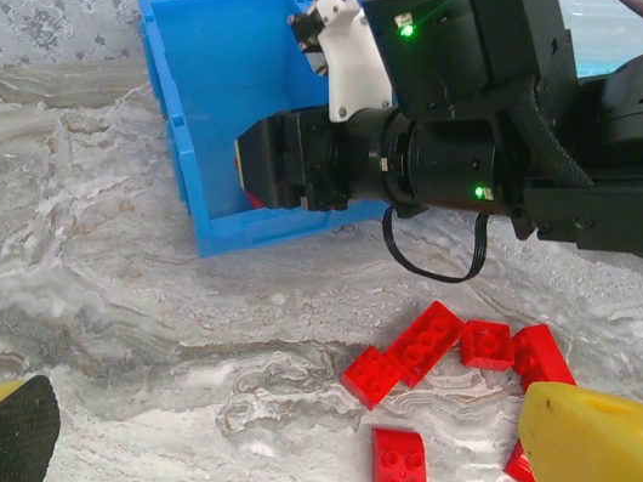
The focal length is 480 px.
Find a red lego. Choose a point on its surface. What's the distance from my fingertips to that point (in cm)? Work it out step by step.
Where the fingertips would meet: pixel (284, 409), depth ≈ 9.3 cm
Red lego: pixel (399, 453), depth ≈ 31.5 cm
Ahead = object depth − fingertip depth = 31.5 − 9.3 = 22.2 cm
Right of the fingertips ≈ 8.0 cm
Down from the fingertips ≈ 11.3 cm
Straight-line distance = √(ahead² + right² + down²) = √(22.2² + 8.0² + 11.3²) = 26.2 cm
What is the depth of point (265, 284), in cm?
40.2
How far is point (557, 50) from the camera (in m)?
0.191
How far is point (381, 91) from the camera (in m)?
0.292
